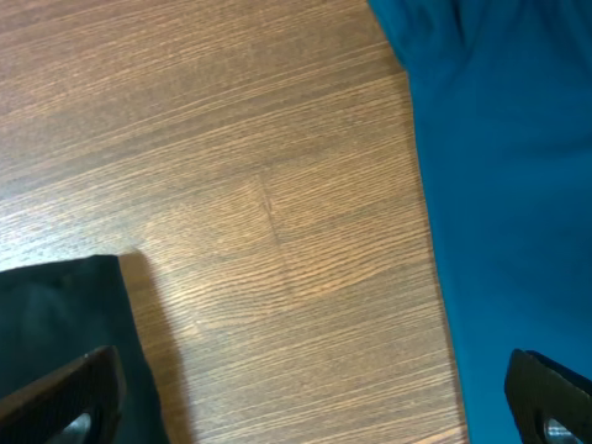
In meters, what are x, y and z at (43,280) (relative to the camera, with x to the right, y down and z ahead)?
(-0.178, 0.042, 0.294)

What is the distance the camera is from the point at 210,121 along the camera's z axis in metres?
0.314

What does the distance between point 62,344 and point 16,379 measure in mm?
44

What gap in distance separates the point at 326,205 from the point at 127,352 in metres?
0.175

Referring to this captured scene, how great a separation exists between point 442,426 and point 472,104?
0.237 m

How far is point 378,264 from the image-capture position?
292mm

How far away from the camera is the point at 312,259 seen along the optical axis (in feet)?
0.973

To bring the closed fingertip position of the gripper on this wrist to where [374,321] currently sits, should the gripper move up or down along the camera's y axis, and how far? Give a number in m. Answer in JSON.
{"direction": "down", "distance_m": 0.038}

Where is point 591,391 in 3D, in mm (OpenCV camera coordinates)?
(52, 30, 67)

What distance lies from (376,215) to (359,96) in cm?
9.3

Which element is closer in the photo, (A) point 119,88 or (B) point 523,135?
(B) point 523,135

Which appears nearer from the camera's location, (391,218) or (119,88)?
(391,218)

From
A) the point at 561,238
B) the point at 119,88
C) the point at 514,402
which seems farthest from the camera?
the point at 119,88

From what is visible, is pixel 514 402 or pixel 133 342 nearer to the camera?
pixel 514 402

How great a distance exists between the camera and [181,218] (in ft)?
1.012

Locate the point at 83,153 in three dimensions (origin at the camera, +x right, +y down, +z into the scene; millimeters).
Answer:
(-165, -53, 320)

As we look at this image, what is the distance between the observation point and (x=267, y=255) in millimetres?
300

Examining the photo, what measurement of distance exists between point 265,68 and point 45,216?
205 millimetres

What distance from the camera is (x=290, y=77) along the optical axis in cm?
31.2

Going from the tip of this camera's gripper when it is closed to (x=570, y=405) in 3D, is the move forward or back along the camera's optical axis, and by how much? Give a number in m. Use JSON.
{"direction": "back", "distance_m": 0.025}

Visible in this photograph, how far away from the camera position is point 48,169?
32.2cm

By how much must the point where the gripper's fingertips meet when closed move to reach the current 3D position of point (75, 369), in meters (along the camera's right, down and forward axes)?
(-0.049, -0.006, -0.014)

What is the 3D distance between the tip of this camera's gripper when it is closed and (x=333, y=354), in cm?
20.5

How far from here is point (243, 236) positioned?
0.303 m

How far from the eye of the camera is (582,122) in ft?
0.932

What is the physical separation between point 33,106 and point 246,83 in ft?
0.556

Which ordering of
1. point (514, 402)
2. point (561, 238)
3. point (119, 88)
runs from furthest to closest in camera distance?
point (119, 88) → point (561, 238) → point (514, 402)
